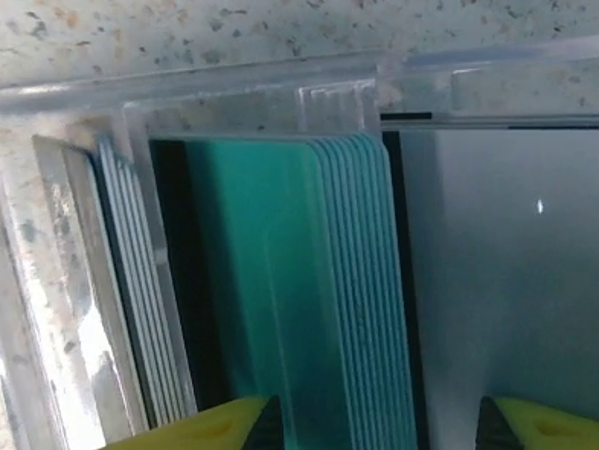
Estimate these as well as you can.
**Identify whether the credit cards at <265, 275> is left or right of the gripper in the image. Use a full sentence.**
Measured against the claw, the credit cards at <265, 275> lies left.

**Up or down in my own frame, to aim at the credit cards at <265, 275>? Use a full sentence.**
To point right at the credit cards at <265, 275>, the image-frame shift for the gripper is up.

